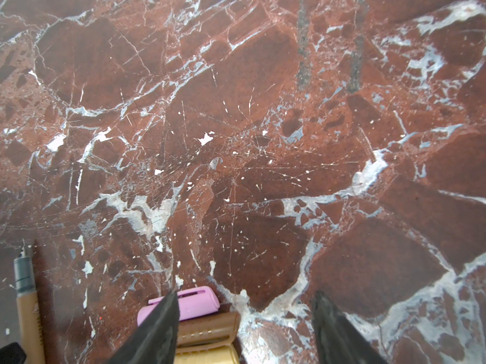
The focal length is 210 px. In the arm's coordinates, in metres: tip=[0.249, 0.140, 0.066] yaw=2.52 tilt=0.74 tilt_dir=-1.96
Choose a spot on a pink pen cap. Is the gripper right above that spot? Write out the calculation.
Pink pen cap: at (198, 302)
Where the gripper would land: (256, 277)
Gap right in the image ≈ -0.040 m
Gap up in the image ≈ -0.015 m
Image right, in the arm's axes = (cos(yaw), sin(yaw)) = (cos(2.52), sin(2.52)) = (-0.813, 0.582)
Image up, in the arm's axes = (-sin(yaw), cos(yaw)) = (-0.582, -0.813)
Move = gap right × image right + gap up × image up = -0.040 × (-0.813, 0.582) + (-0.015) × (-0.582, -0.813) = (0.041, -0.011) m
New position = tip + move = (0.249, 0.140) + (0.041, -0.011) = (0.290, 0.129) m
Length of the move = √(0.041² + (-0.011)²) = 0.042 m
Lined up (within 0.02 m)? 0.042 ≥ 0.02, so no
